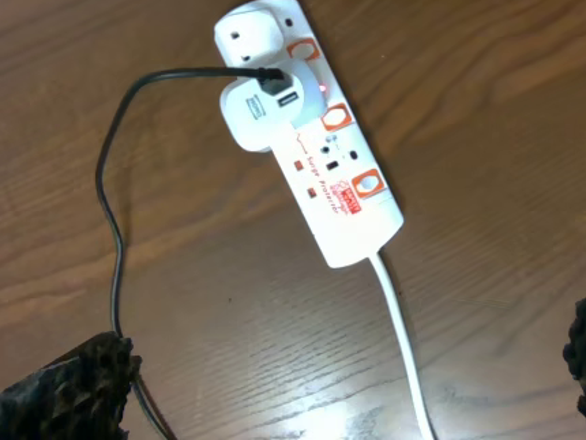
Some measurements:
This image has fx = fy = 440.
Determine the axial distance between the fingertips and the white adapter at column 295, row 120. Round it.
8 in.
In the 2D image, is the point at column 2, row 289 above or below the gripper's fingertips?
Above.
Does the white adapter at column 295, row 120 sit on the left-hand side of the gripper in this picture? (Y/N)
Y.
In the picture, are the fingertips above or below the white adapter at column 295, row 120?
Below.
